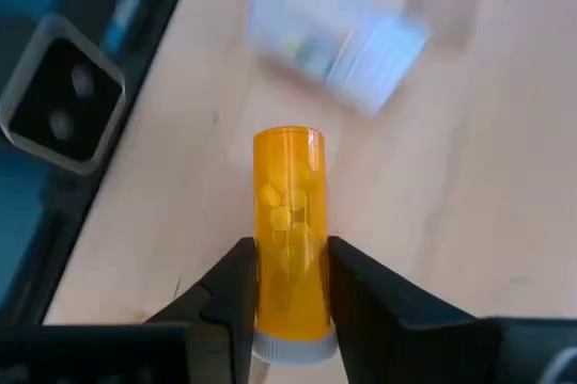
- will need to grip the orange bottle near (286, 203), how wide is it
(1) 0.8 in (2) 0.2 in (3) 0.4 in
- (1)
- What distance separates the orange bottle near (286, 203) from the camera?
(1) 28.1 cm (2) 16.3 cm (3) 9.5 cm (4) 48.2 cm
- (3)
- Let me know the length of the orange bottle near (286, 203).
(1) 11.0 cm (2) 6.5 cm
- (2)
